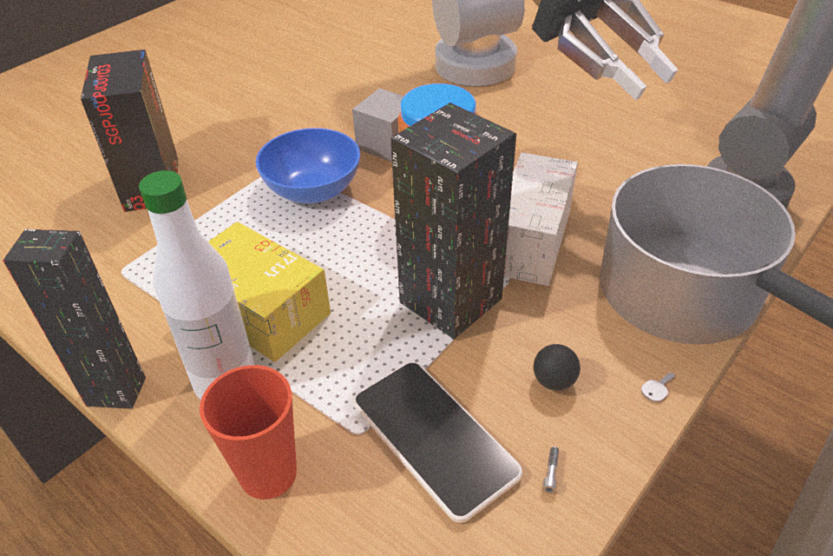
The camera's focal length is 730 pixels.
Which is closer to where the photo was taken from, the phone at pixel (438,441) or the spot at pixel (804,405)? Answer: the phone at pixel (438,441)
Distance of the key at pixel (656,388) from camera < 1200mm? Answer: yes
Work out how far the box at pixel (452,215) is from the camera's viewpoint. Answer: around 613mm
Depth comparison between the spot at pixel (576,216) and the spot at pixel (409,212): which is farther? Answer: the spot at pixel (576,216)
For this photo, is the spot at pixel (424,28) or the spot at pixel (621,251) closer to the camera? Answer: the spot at pixel (621,251)
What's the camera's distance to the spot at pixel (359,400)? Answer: around 660mm
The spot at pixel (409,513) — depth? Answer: around 591mm
